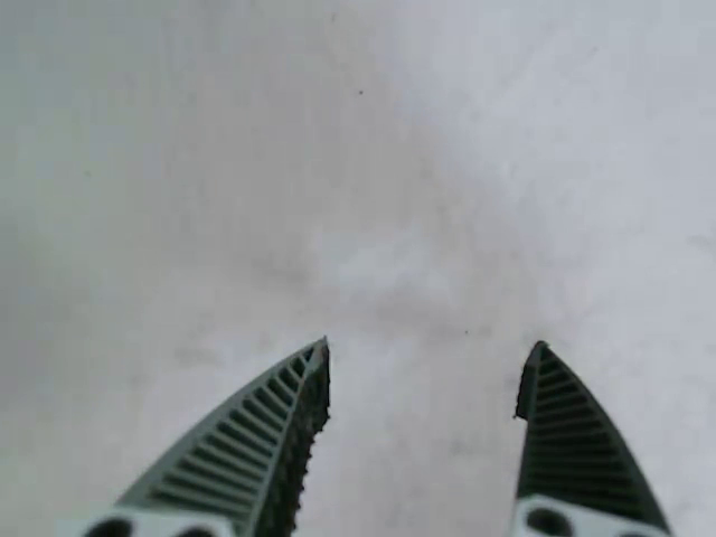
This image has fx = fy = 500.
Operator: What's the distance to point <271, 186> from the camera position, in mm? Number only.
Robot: 133
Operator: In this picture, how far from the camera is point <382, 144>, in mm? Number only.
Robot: 135
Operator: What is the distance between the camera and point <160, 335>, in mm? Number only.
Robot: 136
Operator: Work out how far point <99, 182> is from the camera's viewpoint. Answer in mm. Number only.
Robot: 128
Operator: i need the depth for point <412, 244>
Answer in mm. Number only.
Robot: 140
